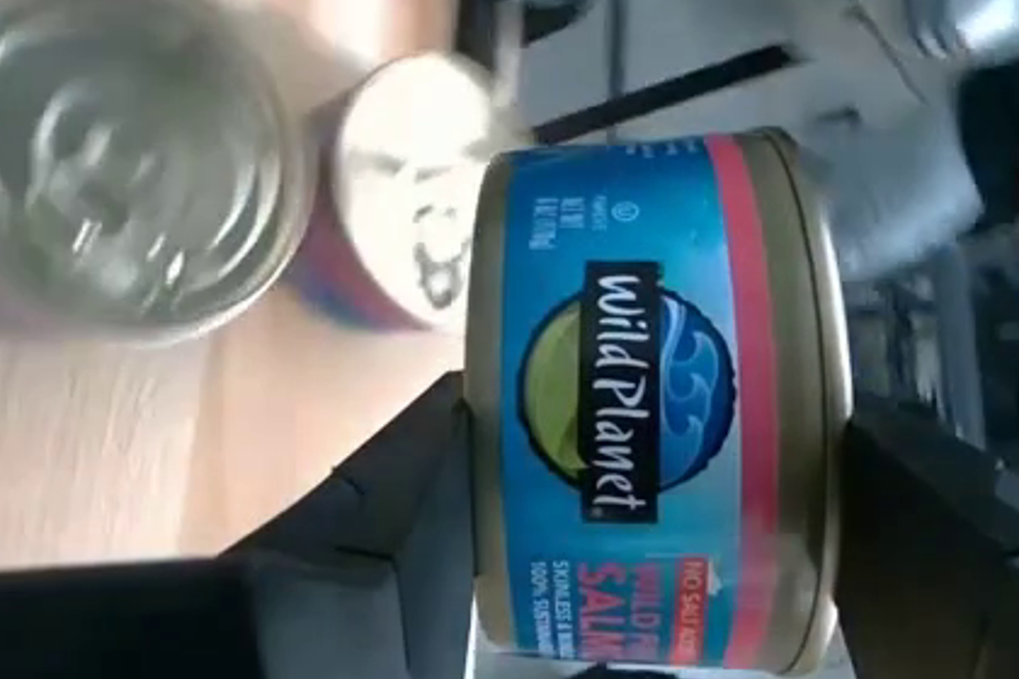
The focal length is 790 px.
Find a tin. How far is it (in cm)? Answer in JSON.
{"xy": [656, 333], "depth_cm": 8.8}
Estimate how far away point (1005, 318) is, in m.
3.04
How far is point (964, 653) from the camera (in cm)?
6.4
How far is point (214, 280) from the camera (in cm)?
18.8
